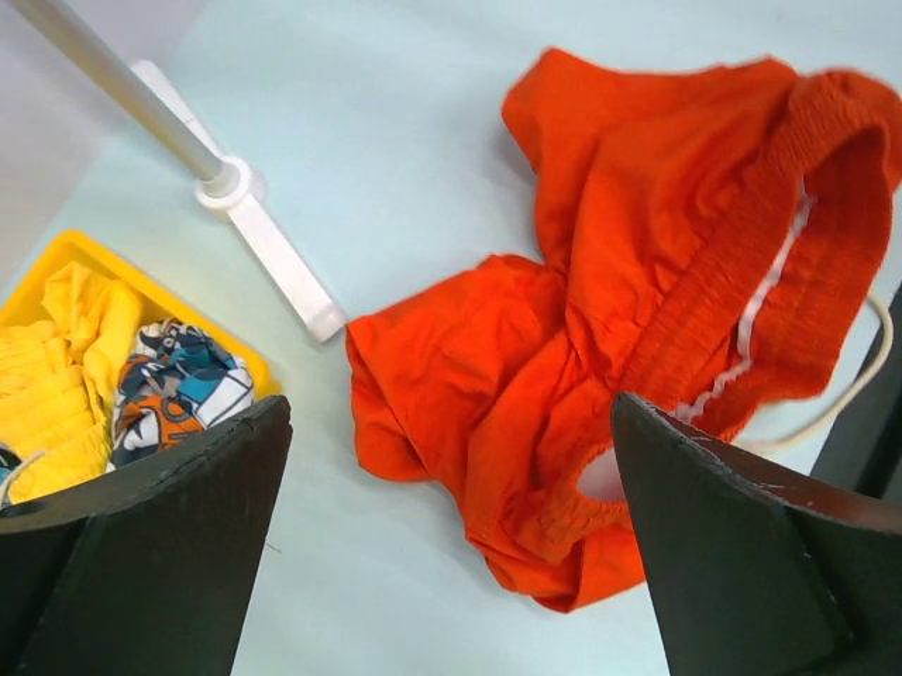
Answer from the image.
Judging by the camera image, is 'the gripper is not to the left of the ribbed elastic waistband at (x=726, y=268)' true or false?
false
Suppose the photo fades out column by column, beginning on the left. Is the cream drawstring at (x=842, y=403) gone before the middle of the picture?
no
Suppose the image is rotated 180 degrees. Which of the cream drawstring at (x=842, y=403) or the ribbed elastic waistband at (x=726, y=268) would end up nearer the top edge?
the cream drawstring
